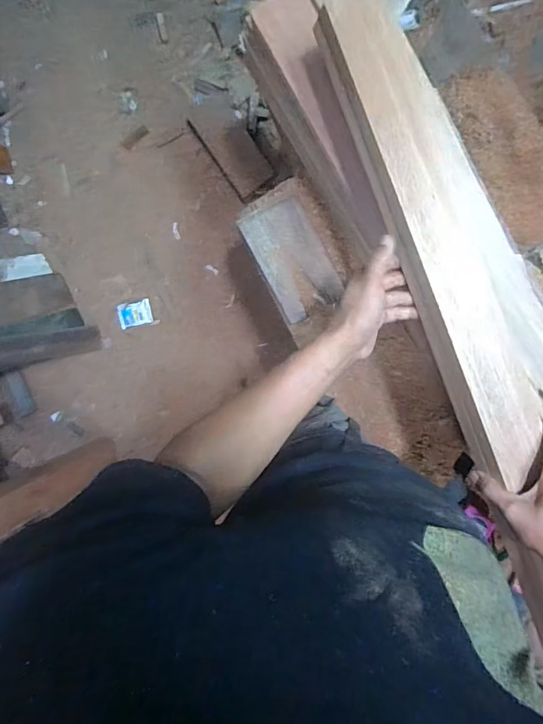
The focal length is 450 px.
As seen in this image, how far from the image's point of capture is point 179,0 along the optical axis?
4.367ft

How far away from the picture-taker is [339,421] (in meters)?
0.683

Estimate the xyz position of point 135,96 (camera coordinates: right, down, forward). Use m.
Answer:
(-0.411, -0.801, 1.367)

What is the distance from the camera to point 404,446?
33.35 inches

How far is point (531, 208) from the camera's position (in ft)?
3.746

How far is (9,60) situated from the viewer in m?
1.352

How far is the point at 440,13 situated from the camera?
126.7cm

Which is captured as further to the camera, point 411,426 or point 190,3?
point 190,3

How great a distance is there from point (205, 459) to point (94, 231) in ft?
3.960

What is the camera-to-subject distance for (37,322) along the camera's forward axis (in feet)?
4.441

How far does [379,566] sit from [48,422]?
4.884 feet

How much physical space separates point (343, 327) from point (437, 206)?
0.195m

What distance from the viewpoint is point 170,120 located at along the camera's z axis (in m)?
1.356

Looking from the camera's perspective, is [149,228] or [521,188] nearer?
[521,188]

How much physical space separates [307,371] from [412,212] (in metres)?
0.223

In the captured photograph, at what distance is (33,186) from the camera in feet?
4.623

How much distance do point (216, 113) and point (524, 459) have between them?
1227mm

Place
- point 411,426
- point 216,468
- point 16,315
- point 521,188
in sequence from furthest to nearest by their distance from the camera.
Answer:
point 16,315 > point 521,188 > point 411,426 > point 216,468

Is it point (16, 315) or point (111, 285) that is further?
point (111, 285)

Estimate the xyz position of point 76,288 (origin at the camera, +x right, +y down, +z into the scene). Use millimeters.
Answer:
(-623, -233, 1443)

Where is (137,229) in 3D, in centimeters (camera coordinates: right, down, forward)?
(-42.3, -41.8, 142.7)

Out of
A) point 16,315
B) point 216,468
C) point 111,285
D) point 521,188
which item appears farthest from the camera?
point 111,285

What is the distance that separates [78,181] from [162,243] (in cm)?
31.7
